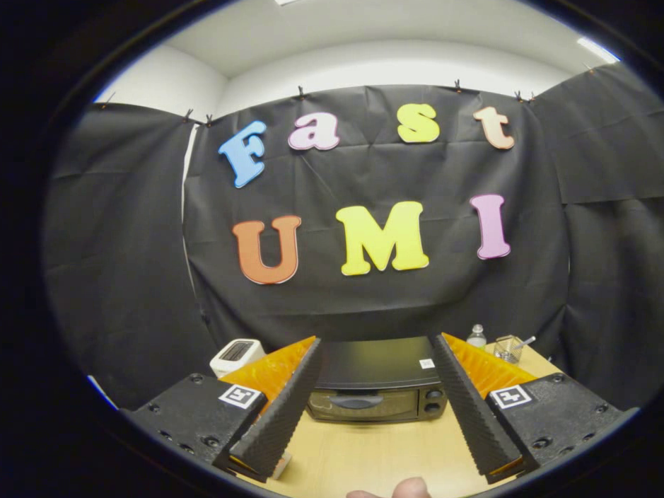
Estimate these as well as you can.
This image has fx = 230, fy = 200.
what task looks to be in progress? The open, empty gripper is facing a toaster oven, perhaps about to work with it, but the exact task isn't clear from this one frame.
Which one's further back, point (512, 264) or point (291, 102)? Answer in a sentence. Point (291, 102) sits farther back.
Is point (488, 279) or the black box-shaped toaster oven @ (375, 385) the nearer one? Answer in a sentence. I'd say the black box-shaped toaster oven @ (375, 385).
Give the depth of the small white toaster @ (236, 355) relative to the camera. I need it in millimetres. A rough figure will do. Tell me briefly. Roughly 598 mm.
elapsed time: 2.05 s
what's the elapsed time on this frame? The elapsed time is 2.05 s.
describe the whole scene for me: A fisheye view looks between two black and orange gripper jaws at a light wood table with a toaster oven, a small white appliance and a few clear items on it. Behind it, a black cloth backdrop carries colorful letters spelling "Fast UMI". A bit of white wall and ceiling shows above the cloth.
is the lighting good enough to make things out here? Yes, the scene is well lit, apart from the dark border around the fisheye view.
